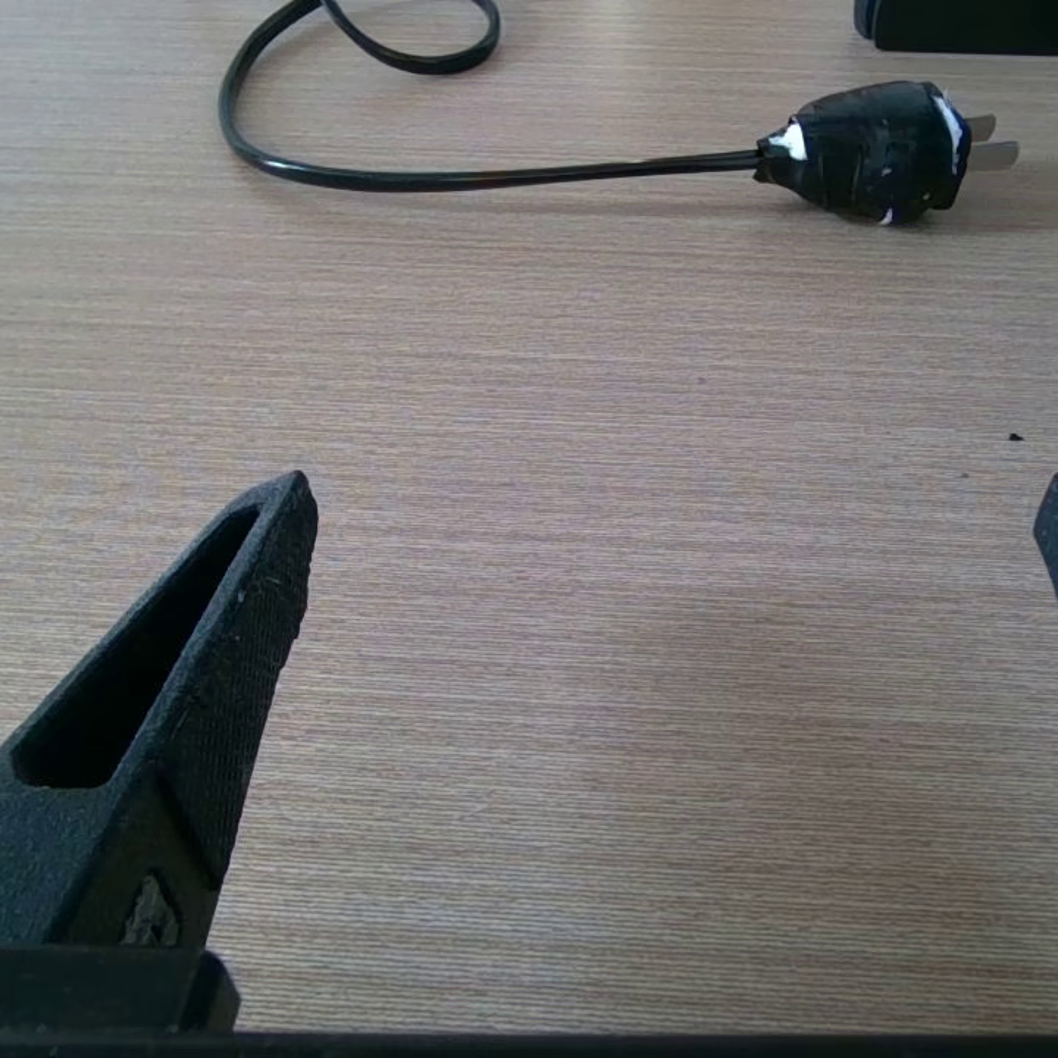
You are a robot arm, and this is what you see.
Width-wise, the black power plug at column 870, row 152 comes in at 3.1 cm.
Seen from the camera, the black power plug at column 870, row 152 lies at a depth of 21.3 cm.
